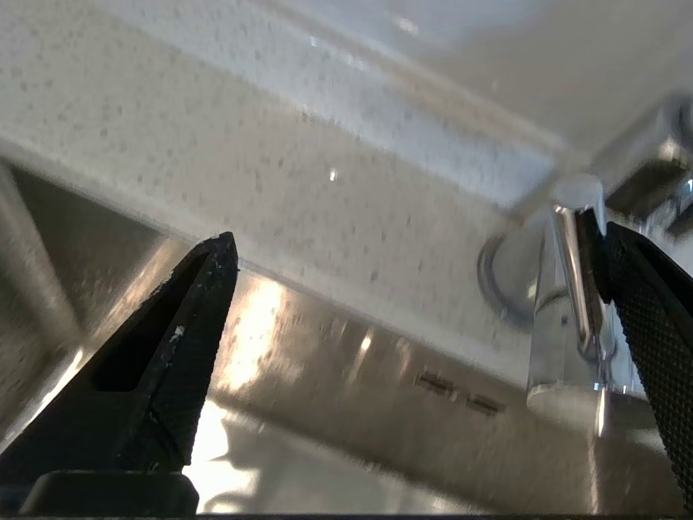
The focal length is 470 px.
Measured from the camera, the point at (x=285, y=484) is 36 cm away.
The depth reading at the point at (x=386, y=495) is 38 cm.
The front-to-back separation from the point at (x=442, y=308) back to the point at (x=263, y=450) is 17 cm.
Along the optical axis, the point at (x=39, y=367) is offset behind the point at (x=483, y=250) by 13 cm.
